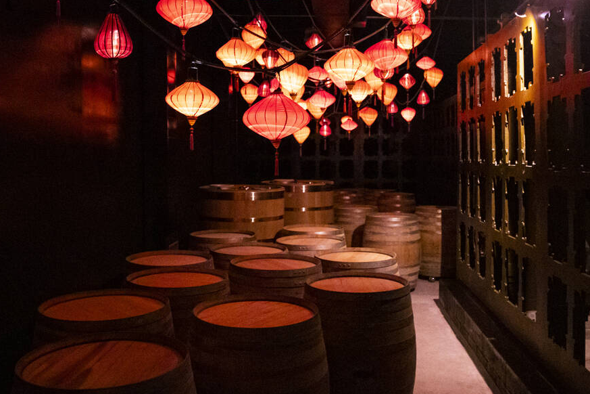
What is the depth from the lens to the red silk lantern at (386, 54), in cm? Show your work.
Edge pixels: (375, 67), (400, 48)
True size across the line of sight: about 29.7 cm
Apparent size = sqrt((400 - 375)^2 + (67 - 48)^2) = 31 px
Focal length: about 500 px
Distance = focal length * true size / apparent size = 500 * 29.7 / 31 = 479.0 cm
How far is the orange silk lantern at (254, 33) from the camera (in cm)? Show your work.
Edge pixels: (244, 25), (263, 44)
True size across the line of sight: about 28.3 cm
Apparent size = sqrt((263 - 244)^2 + (44 - 25)^2) = 27 px
Distance = focal length * true size / apparent size = 500 * 28.3 / 27 = 524.1 cm
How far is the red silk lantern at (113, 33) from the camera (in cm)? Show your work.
Edge pixels: (113, 12), (113, 58)
True size across the line of sight: about 27.3 cm
Apparent size = 58 - 12 = 46 px
Distance = focal length * true size / apparent size = 500 * 27.3 / 46 = 296.7 cm
